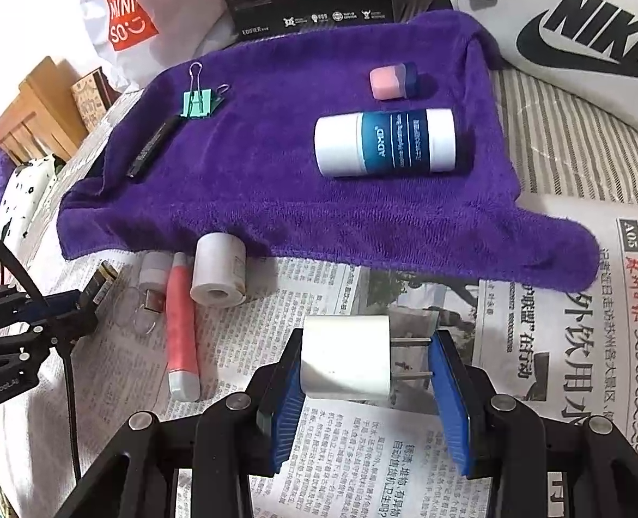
Camera-wise, pixel column 187, row 11 or pixel column 509, row 79, which is closer? -> Pixel column 509, row 79 is closer.
Check whether the distance from the camera to pixel column 169, row 238 exceeds 8 cm. True or false? -> True.
Figure out whether pixel column 617, row 365 or pixel column 577, row 188 is nearer the camera. -> Should be pixel column 617, row 365.
Pixel column 122, row 136 is how far from the camera? -> I'd estimate 27.7 cm.
What depth would a depth sensor at the camera report for pixel column 299, row 164? -> It's roughly 21.4 cm from the lens.
